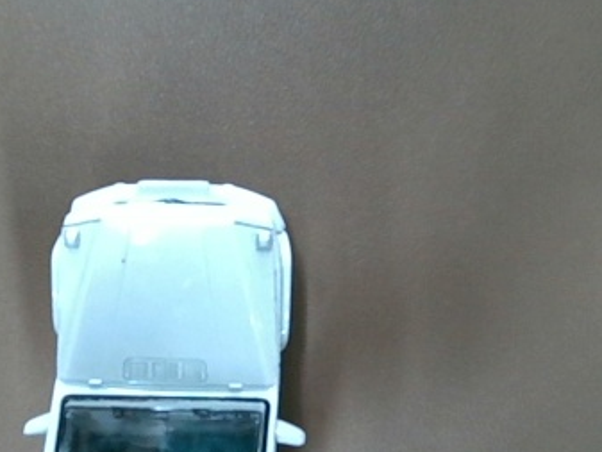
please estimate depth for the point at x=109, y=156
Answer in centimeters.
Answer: 15.9 centimeters
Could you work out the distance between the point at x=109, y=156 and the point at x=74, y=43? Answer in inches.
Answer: 1.0 inches
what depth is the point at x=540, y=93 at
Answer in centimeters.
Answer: 16.2 centimeters
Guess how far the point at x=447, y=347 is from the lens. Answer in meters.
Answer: 0.168 meters
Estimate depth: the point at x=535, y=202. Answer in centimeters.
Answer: 16.5 centimeters
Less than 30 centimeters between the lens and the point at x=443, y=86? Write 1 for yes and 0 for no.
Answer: 1
